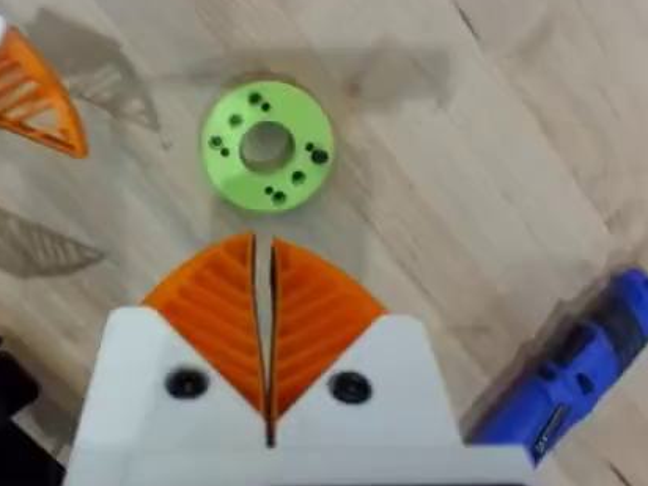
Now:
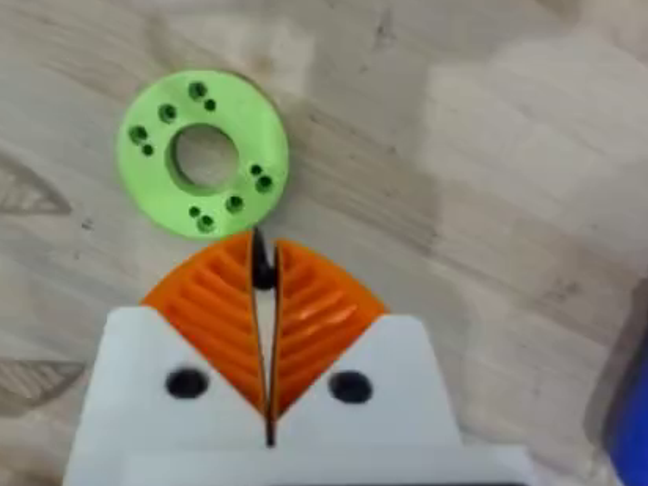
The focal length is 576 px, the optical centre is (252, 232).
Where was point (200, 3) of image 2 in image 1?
[332, 25]
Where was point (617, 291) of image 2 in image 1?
[510, 343]
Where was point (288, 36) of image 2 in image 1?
[380, 76]
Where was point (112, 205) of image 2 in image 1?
[195, 139]
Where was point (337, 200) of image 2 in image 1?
[359, 204]
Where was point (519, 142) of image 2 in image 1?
[493, 214]
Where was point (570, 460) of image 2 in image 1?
hidden
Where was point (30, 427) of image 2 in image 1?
[31, 291]
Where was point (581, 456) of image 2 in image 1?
hidden
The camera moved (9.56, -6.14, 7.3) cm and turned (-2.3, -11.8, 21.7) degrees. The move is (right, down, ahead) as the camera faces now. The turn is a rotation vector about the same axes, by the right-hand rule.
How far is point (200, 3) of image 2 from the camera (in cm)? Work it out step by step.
In image 1: (332, 25)
Lens distortion: small
With the camera's turn undone = (332, 25) rotated by (2.3, 11.8, -21.7) degrees = (364, -48)
Parallax in x = 364 - 200 = 164 px
Pixels from centre = 364 - 252 = 112 px
Depth = (focal length * move right - pixels from centre * move ahead) / parallax = (576 * 9.56 - 112 * 7.3) / 164 = (5506.56 - 817.6) / 164 = 4688.96 / 164 = 28.6 cm
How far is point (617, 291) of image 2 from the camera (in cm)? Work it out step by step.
In image 1: (510, 343)
Lens distortion: small
With the camera's turn undone = (510, 343) rotated by (2.3, 11.8, -21.7) degrees = (688, 192)
Parallax in y = 192 - 291 = -99 px
Pixels from centre = 192 - 232 = -40 px
Depth = (focal length * move down - pixels from centre * move ahead) / parallax = (576 * (-6.14) - (-40) * 7.3) / (-99) = (-3536.64 - (-292)) / (-99) = -3244.64 / (-99) = 32.8 cm
